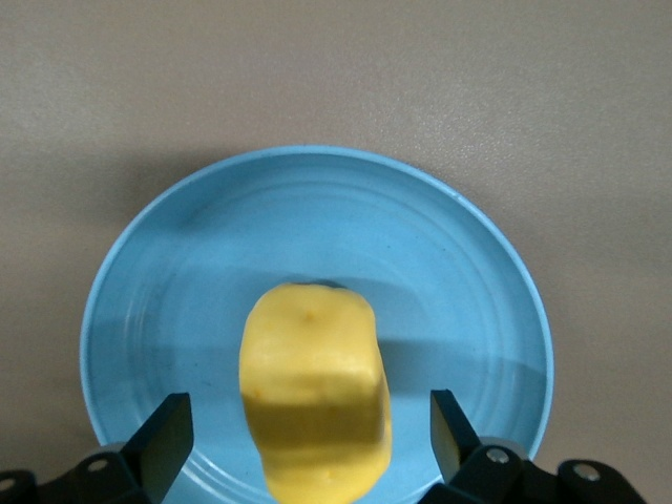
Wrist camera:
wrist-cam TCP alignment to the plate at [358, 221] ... Right 1.9 centimetres and up 7.2 centimetres.
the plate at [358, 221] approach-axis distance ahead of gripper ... 0.8 centimetres.
